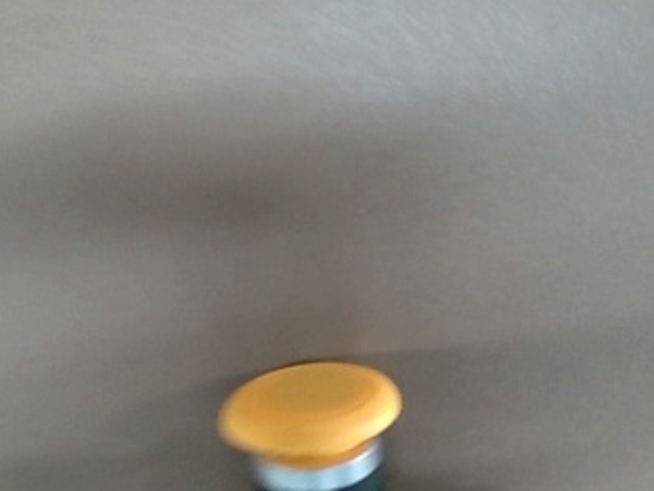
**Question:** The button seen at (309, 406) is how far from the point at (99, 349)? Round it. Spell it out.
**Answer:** five centimetres

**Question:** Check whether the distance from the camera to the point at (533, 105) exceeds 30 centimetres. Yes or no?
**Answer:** no

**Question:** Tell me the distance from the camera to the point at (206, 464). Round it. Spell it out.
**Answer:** twenty centimetres

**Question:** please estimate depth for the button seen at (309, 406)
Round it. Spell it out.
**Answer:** eighteen centimetres

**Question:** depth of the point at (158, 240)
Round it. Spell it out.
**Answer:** nineteen centimetres

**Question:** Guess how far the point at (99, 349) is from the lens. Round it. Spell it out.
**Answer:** nineteen centimetres

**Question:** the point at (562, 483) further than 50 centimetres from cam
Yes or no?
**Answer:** no

